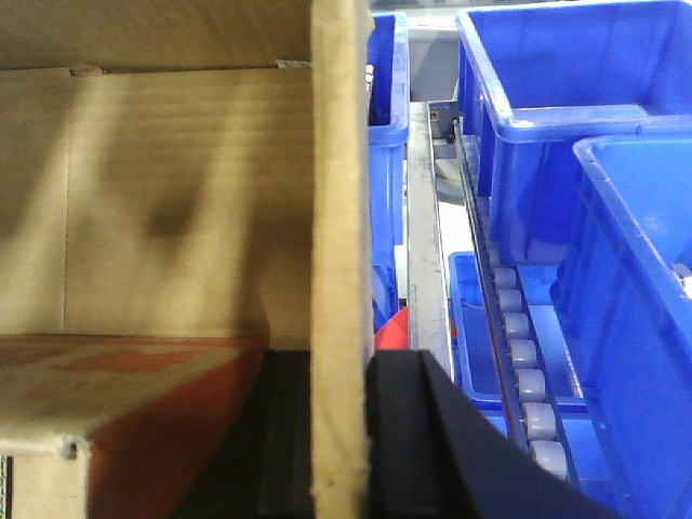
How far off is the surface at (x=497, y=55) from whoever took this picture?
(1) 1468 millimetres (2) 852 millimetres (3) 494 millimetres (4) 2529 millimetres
(2) 852 millimetres
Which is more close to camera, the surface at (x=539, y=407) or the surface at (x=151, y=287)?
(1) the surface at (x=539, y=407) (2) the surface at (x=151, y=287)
(2) the surface at (x=151, y=287)
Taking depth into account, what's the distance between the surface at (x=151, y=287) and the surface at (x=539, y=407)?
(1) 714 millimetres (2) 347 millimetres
(2) 347 millimetres
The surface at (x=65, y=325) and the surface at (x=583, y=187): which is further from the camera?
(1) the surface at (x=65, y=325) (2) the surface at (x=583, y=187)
(2) the surface at (x=583, y=187)
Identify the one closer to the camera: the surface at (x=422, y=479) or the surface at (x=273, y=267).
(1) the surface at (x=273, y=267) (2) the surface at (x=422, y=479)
(2) the surface at (x=422, y=479)
